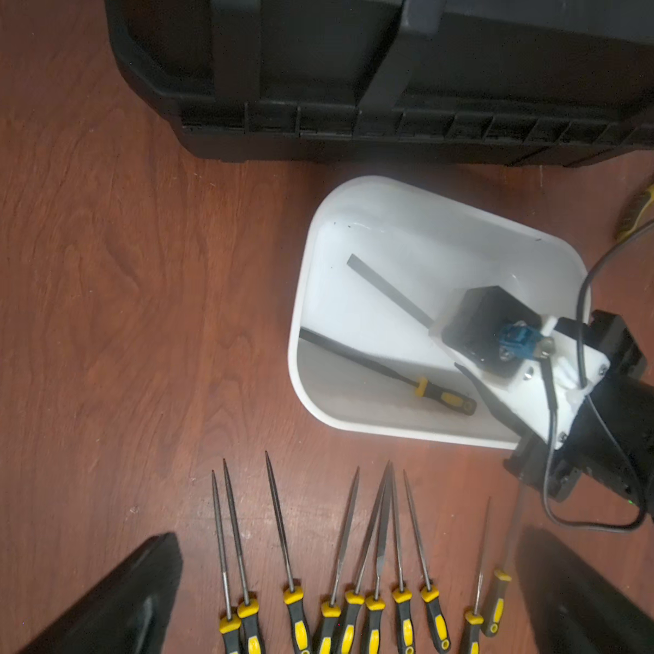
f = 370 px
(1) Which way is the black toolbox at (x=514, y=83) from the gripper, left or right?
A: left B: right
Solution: B
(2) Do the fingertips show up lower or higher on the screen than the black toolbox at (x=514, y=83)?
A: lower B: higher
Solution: A
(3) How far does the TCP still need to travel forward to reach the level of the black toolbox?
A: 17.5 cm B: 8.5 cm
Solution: A
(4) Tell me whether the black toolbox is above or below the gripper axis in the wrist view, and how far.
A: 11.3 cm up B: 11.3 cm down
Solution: A
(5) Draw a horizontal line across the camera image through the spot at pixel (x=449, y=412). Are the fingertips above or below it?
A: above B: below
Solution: B
